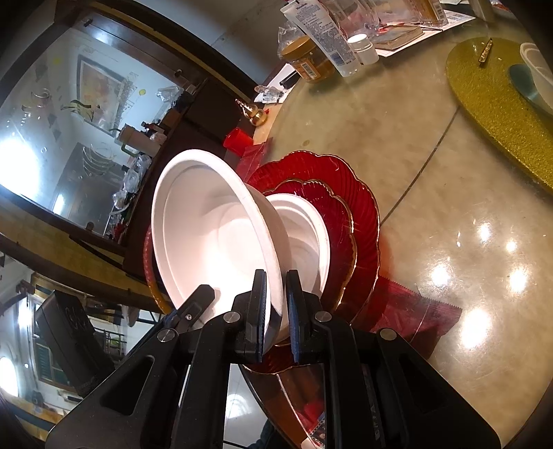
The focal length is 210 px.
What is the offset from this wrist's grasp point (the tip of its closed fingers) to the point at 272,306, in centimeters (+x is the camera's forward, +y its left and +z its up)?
(-2.9, 0.2, -0.3)

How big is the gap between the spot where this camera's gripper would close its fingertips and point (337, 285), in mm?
44

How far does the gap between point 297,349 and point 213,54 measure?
1.757 metres

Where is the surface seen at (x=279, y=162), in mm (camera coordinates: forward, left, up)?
(218, -6, 67)

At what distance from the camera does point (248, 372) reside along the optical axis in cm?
23.5

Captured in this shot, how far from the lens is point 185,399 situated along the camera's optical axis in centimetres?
3.9

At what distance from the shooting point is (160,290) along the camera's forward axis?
89.2 cm

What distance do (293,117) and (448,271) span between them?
357 millimetres

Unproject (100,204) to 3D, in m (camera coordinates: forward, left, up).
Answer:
(0.854, 0.923, 0.113)

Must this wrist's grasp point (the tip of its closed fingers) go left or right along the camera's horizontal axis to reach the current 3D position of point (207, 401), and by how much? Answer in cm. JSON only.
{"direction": "left", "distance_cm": 1.9}

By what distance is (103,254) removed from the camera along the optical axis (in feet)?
2.560

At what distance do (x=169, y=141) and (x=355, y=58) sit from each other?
1044 millimetres

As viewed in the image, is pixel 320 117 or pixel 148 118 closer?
pixel 320 117

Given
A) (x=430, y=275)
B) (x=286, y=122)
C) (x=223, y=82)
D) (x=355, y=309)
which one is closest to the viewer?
(x=355, y=309)

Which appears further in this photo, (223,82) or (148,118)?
(223,82)

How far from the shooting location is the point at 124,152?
3.027 feet

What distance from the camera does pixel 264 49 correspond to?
125.4cm

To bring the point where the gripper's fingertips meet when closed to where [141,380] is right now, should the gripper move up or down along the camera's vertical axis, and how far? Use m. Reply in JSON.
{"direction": "down", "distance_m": 0.017}

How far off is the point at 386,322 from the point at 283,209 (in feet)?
0.407

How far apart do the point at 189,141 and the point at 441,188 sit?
3.963ft

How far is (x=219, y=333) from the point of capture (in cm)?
6.8

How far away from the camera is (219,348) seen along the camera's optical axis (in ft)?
0.199

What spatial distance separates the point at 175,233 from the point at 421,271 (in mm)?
229

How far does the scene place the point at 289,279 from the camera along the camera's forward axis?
10.4 centimetres

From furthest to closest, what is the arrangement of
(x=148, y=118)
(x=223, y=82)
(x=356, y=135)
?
(x=223, y=82) → (x=148, y=118) → (x=356, y=135)

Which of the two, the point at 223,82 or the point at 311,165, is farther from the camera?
the point at 223,82

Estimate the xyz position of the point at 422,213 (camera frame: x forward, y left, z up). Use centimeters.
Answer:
(16.8, -14.2, 1.2)
